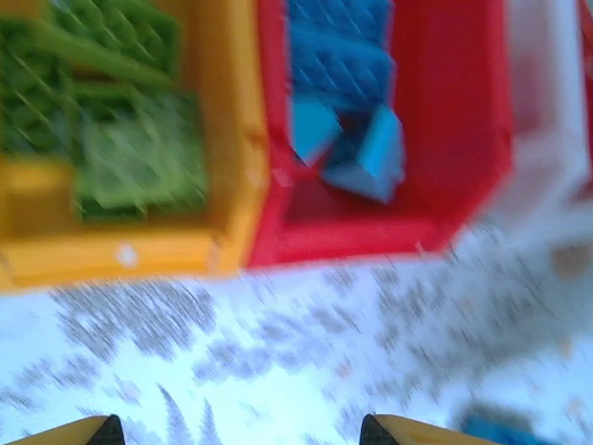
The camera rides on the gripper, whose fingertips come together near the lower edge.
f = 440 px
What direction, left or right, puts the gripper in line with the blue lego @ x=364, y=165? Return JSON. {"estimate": "right"}
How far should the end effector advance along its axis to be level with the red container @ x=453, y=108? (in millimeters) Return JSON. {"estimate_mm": 174}
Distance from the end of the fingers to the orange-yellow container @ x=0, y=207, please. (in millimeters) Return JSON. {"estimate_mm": 163}
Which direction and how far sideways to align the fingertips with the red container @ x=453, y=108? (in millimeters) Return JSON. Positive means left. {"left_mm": -112}
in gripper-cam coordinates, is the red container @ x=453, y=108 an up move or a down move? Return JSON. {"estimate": "up"}
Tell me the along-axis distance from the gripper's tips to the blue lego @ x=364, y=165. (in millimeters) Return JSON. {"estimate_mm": 148}
